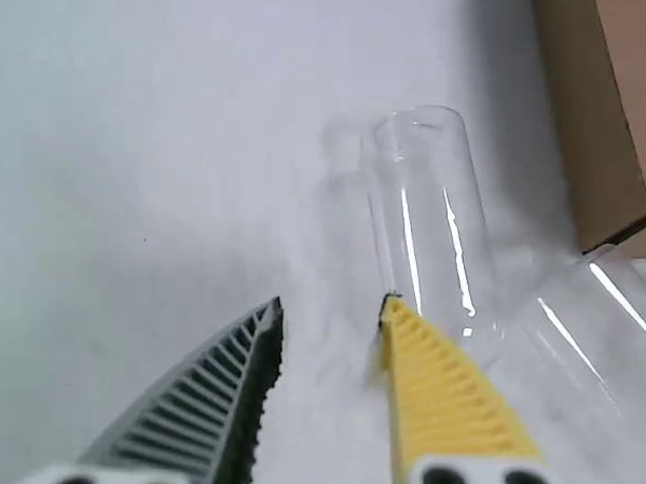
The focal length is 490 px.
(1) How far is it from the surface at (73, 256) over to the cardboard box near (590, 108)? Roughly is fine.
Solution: A string stretched from the surface at (73, 256) to the cardboard box near (590, 108) would measure 22 cm.
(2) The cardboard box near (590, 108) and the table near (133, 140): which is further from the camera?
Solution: Between the table near (133, 140) and the cardboard box near (590, 108), the one that lies farther from the camera is the table.
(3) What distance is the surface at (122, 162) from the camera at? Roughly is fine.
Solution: Seen from the camera, the surface at (122, 162) lies at a depth of 23 cm.
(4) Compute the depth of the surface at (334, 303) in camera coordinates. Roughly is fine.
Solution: From the lens, the surface at (334, 303) is about 20 cm away.
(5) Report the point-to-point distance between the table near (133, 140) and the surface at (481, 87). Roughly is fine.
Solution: The 3D distance between the table near (133, 140) and the surface at (481, 87) comes to 17 cm.
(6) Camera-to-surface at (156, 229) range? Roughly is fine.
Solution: From where the picture was taken, the surface at (156, 229) is about 21 cm away.
